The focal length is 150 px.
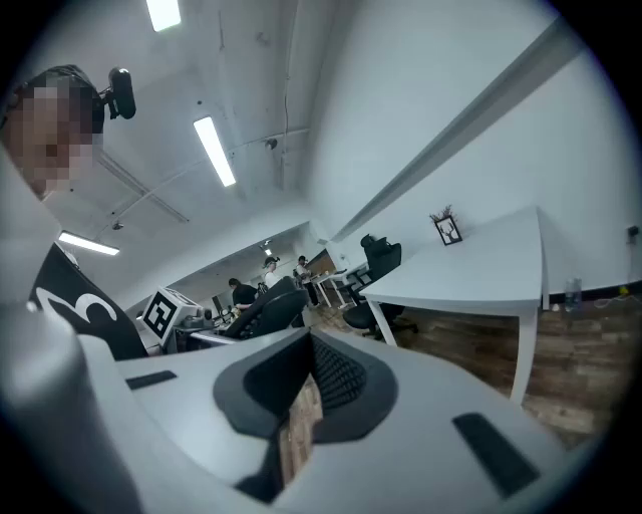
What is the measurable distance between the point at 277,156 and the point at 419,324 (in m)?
3.278

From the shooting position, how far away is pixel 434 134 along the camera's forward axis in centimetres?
72.3

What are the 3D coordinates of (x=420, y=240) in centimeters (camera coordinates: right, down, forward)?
(107.3, -16.6, 142.5)

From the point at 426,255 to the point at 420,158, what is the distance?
83.7 centimetres

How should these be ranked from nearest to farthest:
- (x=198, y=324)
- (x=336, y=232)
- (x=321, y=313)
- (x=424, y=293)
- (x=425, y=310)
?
(x=198, y=324) → (x=424, y=293) → (x=425, y=310) → (x=336, y=232) → (x=321, y=313)

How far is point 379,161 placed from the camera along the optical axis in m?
1.282

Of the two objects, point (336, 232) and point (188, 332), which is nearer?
point (188, 332)

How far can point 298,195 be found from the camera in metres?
3.470

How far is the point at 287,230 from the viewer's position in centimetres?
330.7

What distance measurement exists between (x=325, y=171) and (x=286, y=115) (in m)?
0.980

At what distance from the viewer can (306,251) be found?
15.223ft

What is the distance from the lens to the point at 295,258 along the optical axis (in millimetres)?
5074

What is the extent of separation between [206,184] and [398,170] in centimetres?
301.2

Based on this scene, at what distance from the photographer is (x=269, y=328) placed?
0.586 feet

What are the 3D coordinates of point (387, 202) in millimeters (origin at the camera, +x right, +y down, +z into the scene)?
(797, -626, 1624)

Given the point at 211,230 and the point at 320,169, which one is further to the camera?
the point at 211,230

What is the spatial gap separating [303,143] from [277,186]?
135.6cm

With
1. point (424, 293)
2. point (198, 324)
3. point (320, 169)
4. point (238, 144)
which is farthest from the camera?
point (320, 169)

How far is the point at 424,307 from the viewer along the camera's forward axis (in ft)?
1.770

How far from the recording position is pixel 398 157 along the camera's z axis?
1.086m

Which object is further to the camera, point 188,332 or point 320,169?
point 320,169

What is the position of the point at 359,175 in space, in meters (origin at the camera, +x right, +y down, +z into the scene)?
(0.473, -0.947, 1.623)

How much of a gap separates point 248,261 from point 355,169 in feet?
14.265
